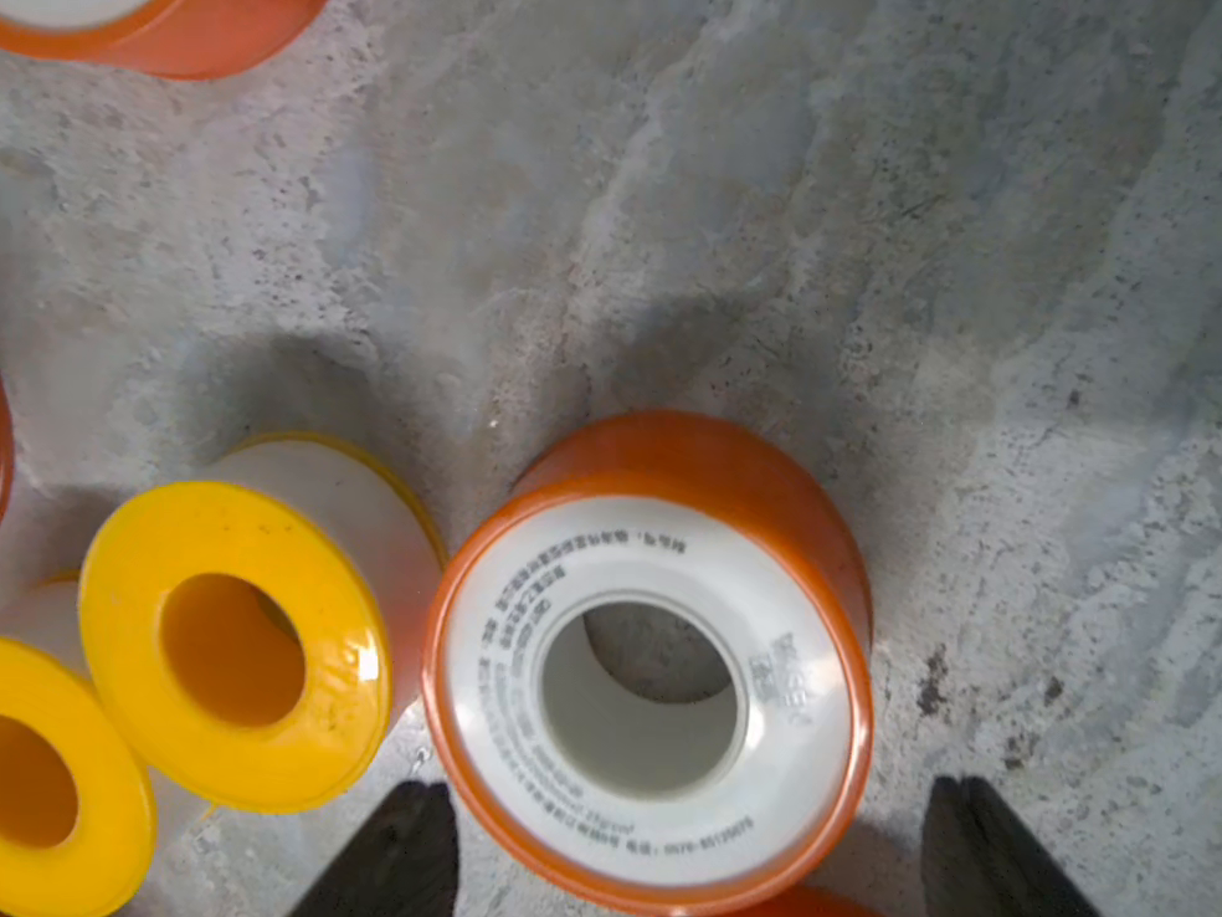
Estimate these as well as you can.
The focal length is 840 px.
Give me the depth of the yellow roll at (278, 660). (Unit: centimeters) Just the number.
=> 15.3
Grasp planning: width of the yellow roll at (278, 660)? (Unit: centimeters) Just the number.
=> 5.7
